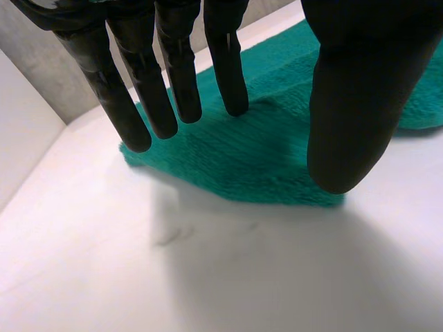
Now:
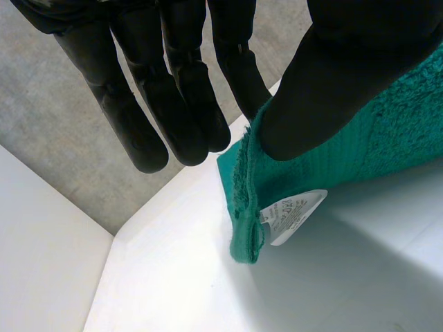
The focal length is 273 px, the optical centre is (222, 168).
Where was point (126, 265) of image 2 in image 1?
[69, 148]
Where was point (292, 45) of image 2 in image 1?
out of view
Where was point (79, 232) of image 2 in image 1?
[29, 109]
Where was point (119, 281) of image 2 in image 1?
[58, 159]
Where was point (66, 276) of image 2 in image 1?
[6, 143]
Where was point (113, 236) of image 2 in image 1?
[65, 124]
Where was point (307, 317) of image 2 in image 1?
[187, 191]
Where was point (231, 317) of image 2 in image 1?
[135, 188]
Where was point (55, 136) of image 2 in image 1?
out of view
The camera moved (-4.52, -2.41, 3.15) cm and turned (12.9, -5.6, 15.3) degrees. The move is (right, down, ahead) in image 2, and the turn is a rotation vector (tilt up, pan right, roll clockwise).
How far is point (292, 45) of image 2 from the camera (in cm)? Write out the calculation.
Match in image 1: out of view, so can't triangulate
Depth ≈ 65.8 cm
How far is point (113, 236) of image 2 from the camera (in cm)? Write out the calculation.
Match in image 1: (65, 124)
Lens distortion: small
With the camera's turn undone = (65, 124) rotated by (-12.9, 5.6, -15.3) degrees = (100, 223)
Shift in x = 100 - 113 = -13 px
Pixels from centre = 100 - 222 = -122 px
Depth = (focal length × move right - pixels from centre × move ahead) / shift = (273 × (-4.52) - (-122) × 3.15) / (-13) = (-1233.96 - (-384.3)) / (-13) = -849.66 / (-13) = 65.4 cm
